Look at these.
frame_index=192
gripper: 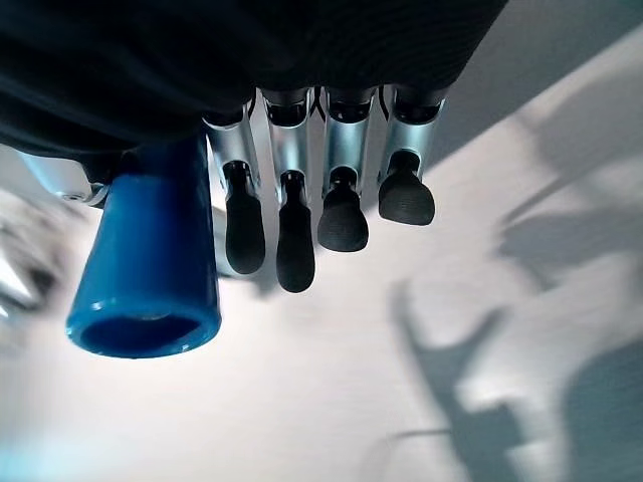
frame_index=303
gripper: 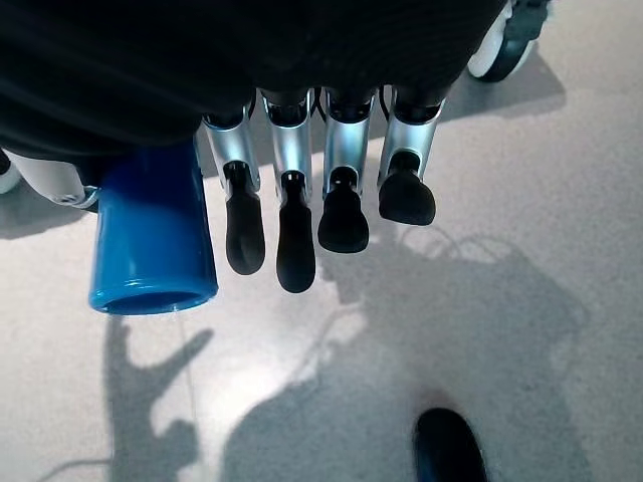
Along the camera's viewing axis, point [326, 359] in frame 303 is 381 mm out.
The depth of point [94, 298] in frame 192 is 58 mm.
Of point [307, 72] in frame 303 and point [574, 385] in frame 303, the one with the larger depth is point [574, 385] in frame 303.
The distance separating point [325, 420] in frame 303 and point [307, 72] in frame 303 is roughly 382 mm.
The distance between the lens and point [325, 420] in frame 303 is 370 mm.
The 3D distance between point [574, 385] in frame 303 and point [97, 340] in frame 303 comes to 563 mm.
